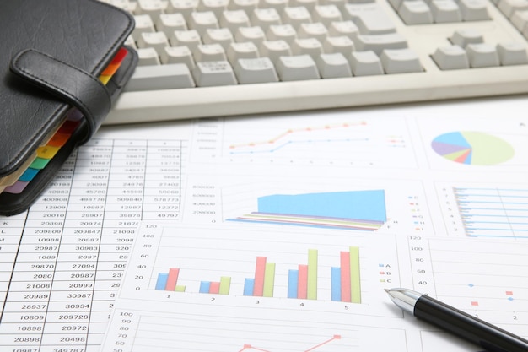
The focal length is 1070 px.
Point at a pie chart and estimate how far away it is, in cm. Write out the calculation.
Pixel: (472, 148)
Edge pixels: (431, 143), (514, 152)
Size in pixels = sqrt((514 - 431)^2 + (152 - 143)^2) = 83 px
Real size ≈ 4.2 cm
Distance from the camera = focal length * real size / size in pixels = 1070 * 4.2 / 83 = 54.1 cm
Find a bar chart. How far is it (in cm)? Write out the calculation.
Pixel: (268, 263)
Edge pixels: (139, 258), (397, 271)
Size in pixels = sqrt((397 - 139)^2 + (271 - 258)^2) = 258 px
Real size ≈ 11.5 cm
Distance from the camera = focal length * real size / size in pixels = 1070 * 11.5 / 258 = 47.7 cm
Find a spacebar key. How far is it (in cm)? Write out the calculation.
Pixel: (160, 78)
Edge pixels: (128, 82), (191, 75)
Size in pixels = sqrt((191 - 128)^2 + (82 - 75)^2) = 63 px
Real size ≈ 3.2 cm
Distance from the camera = focal length * real size / size in pixels = 1070 * 3.2 / 63 = 54.3 cm
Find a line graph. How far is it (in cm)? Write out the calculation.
Pixel: (312, 141)
Edge pixels: (201, 139), (408, 143)
Size in pixels = sqrt((408 - 201)^2 + (143 - 139)^2) = 207 px
Real size ≈ 10.5 cm
Distance from the camera = focal length * real size / size in pixels = 1070 * 10.5 / 207 = 54.3 cm
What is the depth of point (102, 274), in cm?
47.2
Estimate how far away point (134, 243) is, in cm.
48.6
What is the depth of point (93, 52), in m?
0.520
